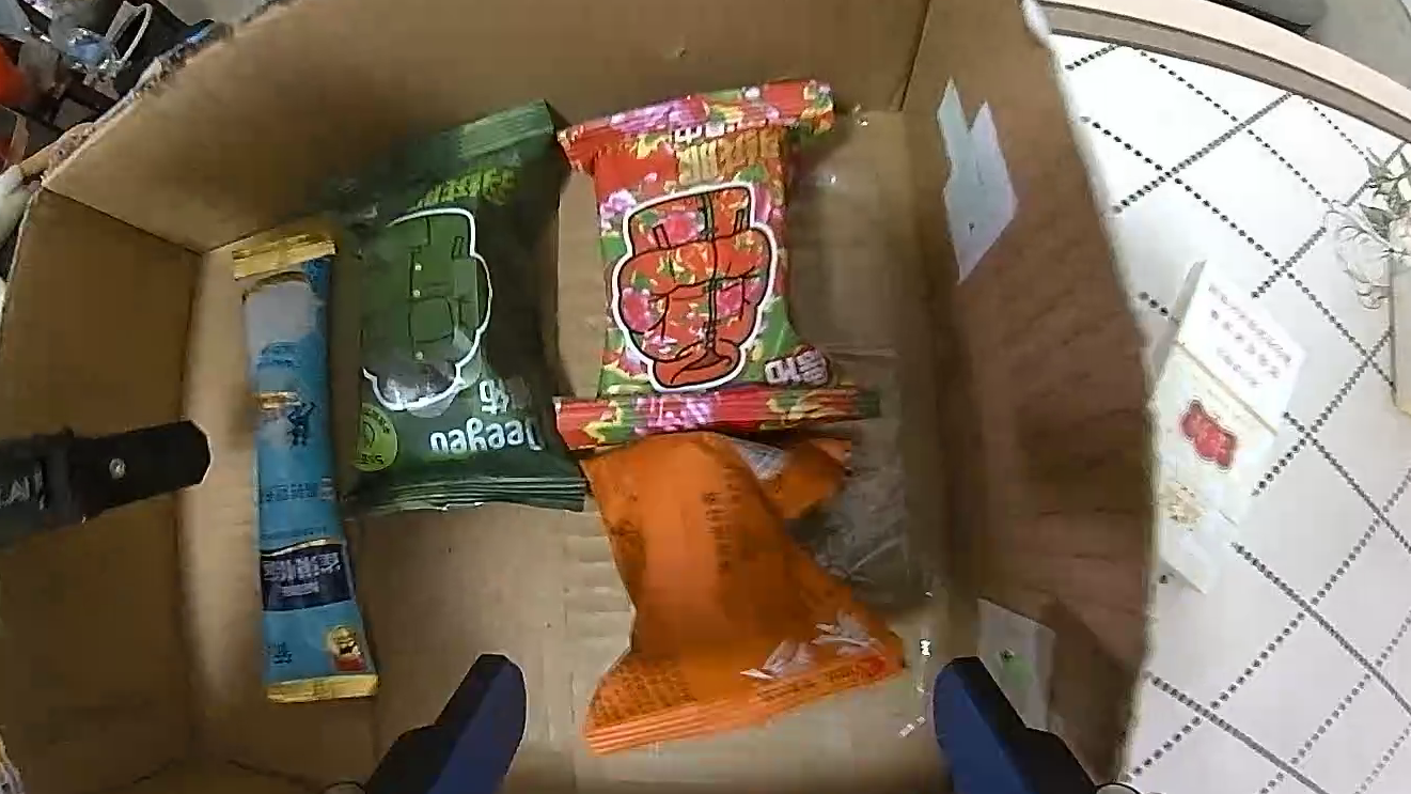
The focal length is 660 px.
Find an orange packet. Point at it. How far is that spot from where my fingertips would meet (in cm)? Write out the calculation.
Where the fingertips would meet: at (732, 672), depth: about 12.9 cm
Orange packet: at (740, 632), depth: about 14.3 cm
Forward = object depth - fingertip depth = 14.3 - 12.9 = 1.4 cm
Right of the fingertips: about 0.2 cm
Down from the fingertips: about -0.6 cm
Straight-line distance = sqrt(forward^2 + right^2 + down^2) = sqrt(1.4^2 + 0.2^2 + (-0.6)^2) = 1.5 cm
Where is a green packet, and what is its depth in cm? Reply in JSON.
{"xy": [455, 419], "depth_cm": 17.7}
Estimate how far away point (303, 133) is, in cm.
16.9
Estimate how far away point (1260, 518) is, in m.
0.185
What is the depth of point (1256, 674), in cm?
18.3
